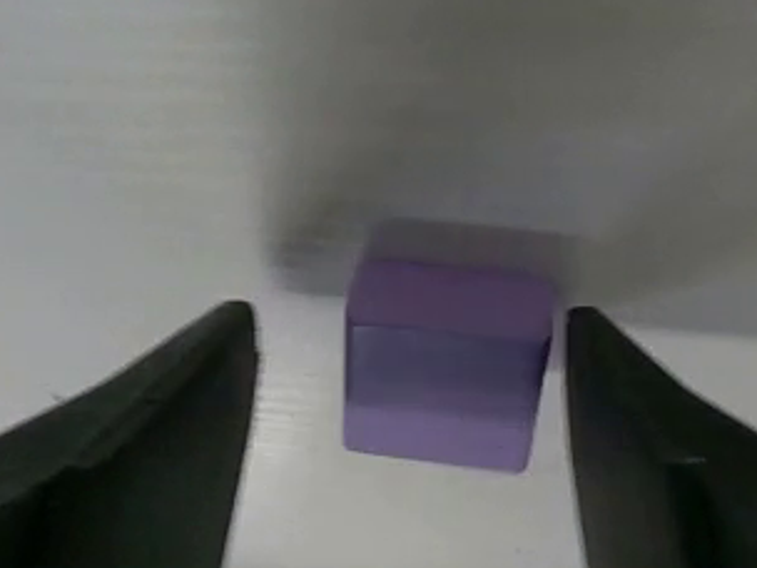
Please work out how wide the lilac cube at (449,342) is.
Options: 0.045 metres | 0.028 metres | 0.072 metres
0.028 metres
